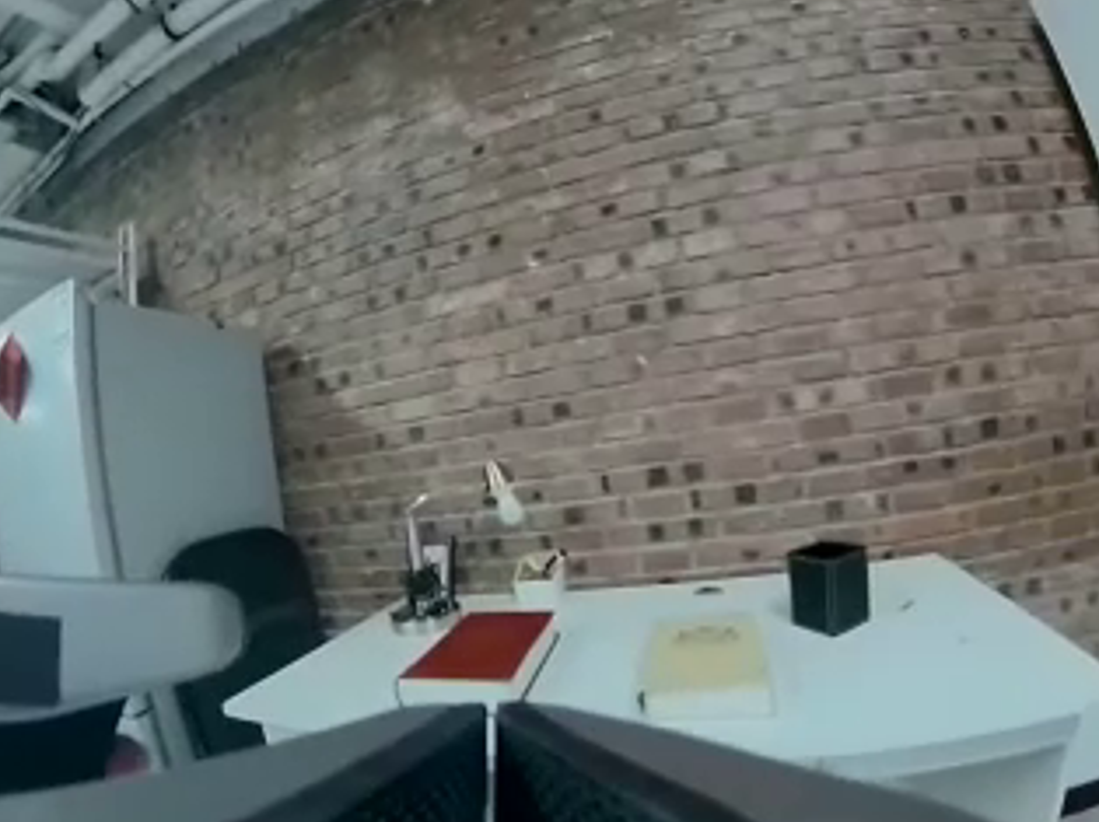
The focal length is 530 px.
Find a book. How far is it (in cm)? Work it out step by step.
Pixel: (488, 655)
Edges: (416, 659), (542, 654)
Size in pixels = √((542 − 416)² + (659 − 654)²) = 126 px
Real size ≈ 18.4 cm
Distance from the camera = focal length × real size ÷ size in pixels = 530 × 18.4 ÷ 126 = 77.4 cm
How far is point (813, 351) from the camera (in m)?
0.951
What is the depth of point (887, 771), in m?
0.399
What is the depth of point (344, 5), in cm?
128.3
